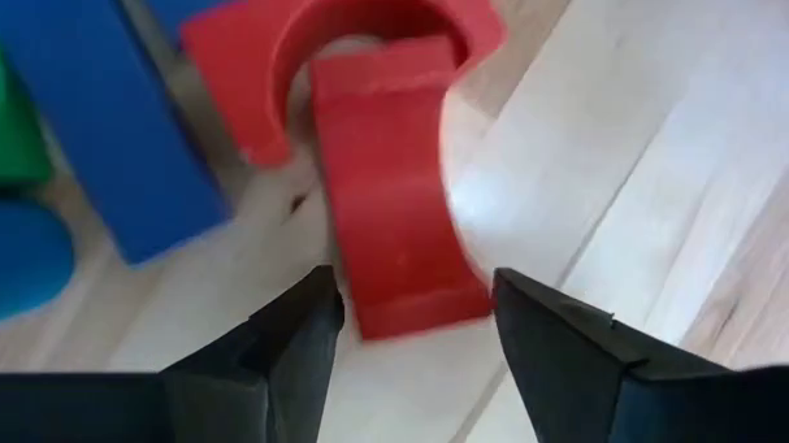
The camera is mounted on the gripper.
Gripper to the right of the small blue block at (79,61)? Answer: Yes.
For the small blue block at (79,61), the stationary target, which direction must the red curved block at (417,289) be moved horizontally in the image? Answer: Left.
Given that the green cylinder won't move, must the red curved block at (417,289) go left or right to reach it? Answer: Left.
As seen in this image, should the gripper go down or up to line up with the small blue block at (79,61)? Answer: Up.
